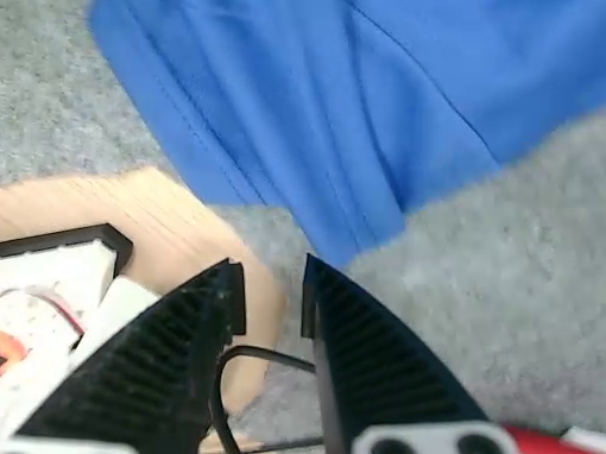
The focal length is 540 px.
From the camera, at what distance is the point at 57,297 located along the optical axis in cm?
19.7

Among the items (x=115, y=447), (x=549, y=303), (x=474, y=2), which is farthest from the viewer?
(x=549, y=303)

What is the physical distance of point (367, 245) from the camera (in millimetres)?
194

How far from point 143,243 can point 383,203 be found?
9.5 cm

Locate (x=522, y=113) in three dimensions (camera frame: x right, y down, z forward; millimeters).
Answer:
(68, -35, 168)

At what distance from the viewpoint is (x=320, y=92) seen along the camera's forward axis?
0.551 ft

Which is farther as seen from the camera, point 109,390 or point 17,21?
point 17,21

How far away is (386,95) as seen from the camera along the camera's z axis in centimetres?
16.9

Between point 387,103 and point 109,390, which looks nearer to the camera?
point 109,390

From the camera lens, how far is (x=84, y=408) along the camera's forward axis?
85 mm

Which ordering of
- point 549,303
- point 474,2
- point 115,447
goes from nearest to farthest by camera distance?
point 115,447 < point 474,2 < point 549,303

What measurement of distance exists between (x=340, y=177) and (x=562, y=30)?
0.253 feet

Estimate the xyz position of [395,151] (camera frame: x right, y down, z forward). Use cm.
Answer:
(3.0, -2.5, 17.7)

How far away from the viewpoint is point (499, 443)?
0.080 m

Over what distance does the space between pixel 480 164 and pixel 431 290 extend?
5.7 cm

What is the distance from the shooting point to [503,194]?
188 mm

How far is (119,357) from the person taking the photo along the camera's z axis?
97 mm

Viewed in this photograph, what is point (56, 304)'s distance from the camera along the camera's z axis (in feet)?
0.640

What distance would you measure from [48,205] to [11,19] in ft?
0.228

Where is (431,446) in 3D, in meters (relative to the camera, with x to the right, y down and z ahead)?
(0.018, 0.031, 0.079)

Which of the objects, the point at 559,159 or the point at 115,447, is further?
the point at 559,159

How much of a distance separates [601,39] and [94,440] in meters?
0.162

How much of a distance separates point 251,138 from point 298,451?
0.581 feet
